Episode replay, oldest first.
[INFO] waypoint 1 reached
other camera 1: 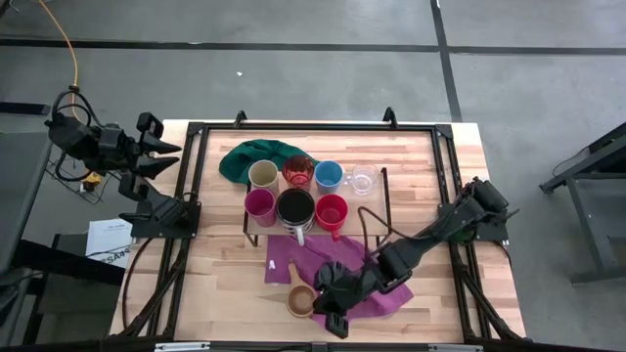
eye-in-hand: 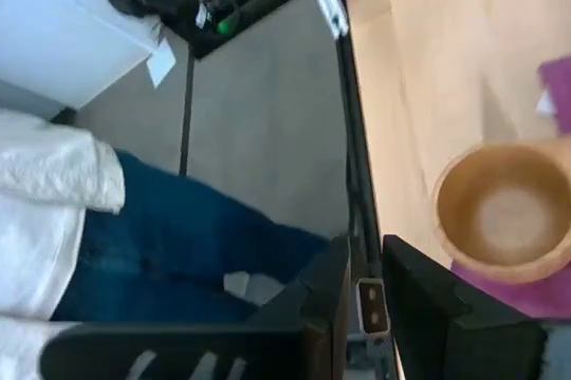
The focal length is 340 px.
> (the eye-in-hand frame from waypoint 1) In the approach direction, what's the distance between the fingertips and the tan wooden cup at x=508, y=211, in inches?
5.9 in
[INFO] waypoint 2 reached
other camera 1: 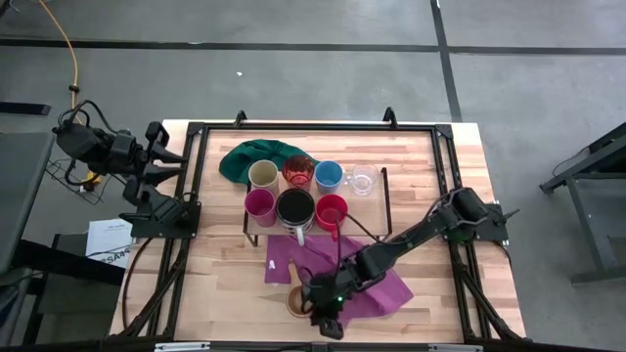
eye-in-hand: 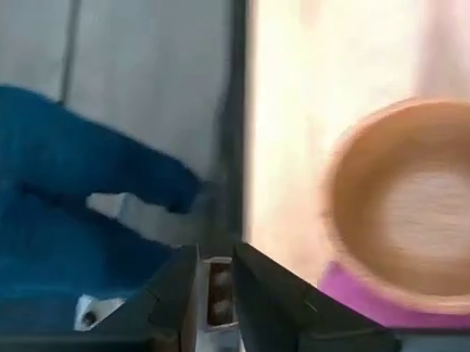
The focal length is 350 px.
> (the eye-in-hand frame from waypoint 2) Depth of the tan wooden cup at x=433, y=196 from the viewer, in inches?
7.6 in
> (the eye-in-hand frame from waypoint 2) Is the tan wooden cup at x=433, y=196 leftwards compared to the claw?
no
